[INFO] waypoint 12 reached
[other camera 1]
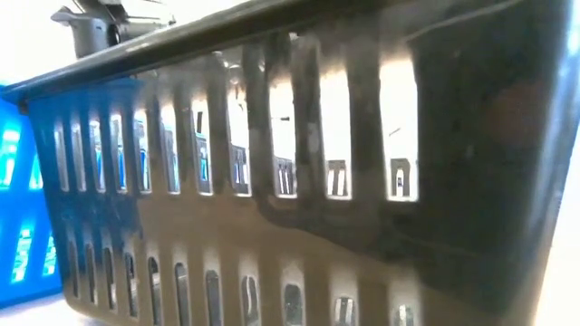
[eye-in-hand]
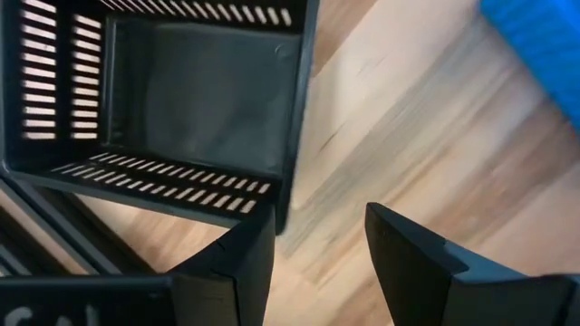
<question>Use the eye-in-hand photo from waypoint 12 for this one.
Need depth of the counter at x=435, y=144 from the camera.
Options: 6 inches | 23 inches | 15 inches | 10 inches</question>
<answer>6 inches</answer>
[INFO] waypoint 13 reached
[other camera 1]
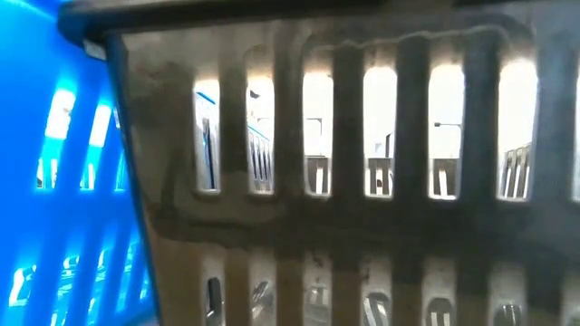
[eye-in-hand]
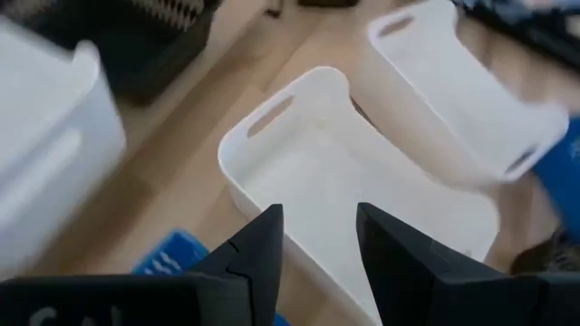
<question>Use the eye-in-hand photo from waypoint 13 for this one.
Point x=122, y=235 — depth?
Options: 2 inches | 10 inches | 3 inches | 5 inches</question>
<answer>10 inches</answer>
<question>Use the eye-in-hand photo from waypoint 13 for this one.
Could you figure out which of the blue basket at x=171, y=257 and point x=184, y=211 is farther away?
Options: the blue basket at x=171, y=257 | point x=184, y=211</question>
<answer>point x=184, y=211</answer>
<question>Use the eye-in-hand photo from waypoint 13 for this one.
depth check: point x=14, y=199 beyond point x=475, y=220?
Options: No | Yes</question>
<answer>No</answer>
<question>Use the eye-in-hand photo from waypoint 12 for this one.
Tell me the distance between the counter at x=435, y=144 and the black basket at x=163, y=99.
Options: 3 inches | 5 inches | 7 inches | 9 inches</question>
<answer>7 inches</answer>
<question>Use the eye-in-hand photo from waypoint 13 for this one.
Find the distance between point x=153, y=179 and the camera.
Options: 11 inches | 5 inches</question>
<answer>11 inches</answer>
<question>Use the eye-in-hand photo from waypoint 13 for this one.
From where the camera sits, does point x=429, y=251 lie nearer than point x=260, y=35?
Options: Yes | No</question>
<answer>Yes</answer>
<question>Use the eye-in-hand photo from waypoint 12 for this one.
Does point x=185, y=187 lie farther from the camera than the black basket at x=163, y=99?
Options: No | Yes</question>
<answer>No</answer>
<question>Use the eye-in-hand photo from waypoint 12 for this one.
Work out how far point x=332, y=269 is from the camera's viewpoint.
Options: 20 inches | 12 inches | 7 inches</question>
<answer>7 inches</answer>
